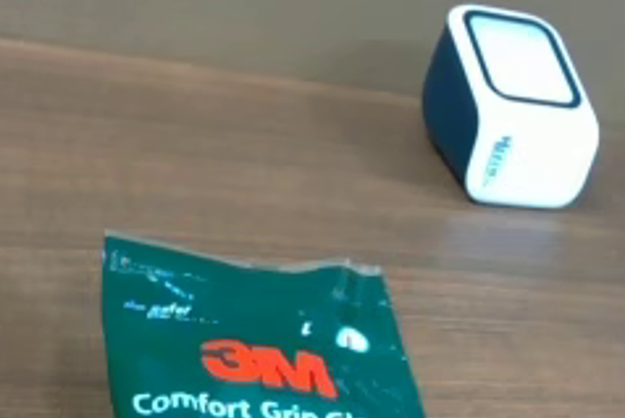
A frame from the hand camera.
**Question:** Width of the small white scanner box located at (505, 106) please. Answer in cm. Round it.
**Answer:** approximately 11 cm

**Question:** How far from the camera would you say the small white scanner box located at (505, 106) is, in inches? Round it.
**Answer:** approximately 21 in

